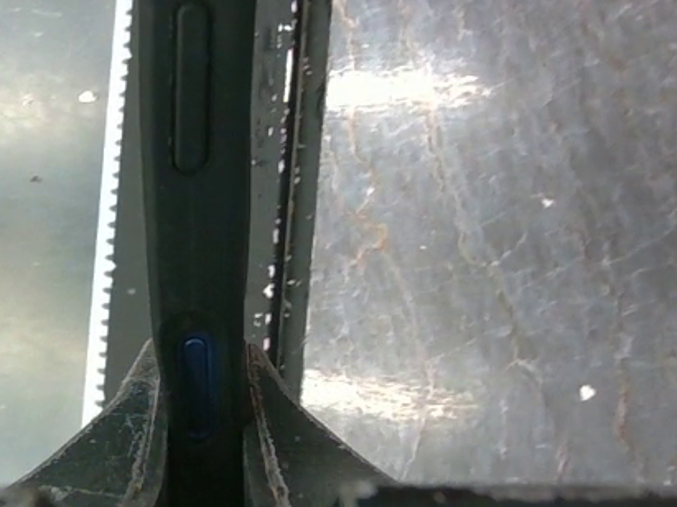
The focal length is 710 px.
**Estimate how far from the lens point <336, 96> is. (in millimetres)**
423 mm

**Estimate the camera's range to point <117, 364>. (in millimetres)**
450 mm

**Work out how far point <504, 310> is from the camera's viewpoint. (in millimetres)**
393 mm

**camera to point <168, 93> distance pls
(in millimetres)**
71 mm

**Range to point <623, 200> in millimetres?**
381 mm

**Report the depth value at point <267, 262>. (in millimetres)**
429 mm

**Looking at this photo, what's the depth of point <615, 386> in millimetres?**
378 mm

